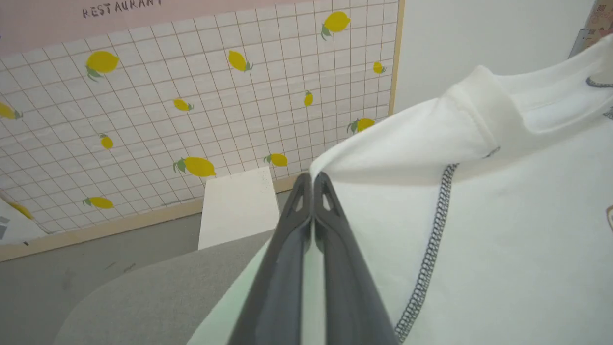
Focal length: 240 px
depth order pixel (97,222) vs pixel (57,91) - farther:
pixel (97,222)
depth order pixel (152,177) vs pixel (126,78) - farther:
pixel (152,177)
depth order pixel (275,87) vs pixel (266,147) - farther:
pixel (266,147)
camera range to pixel (213,158):
77.6 centimeters
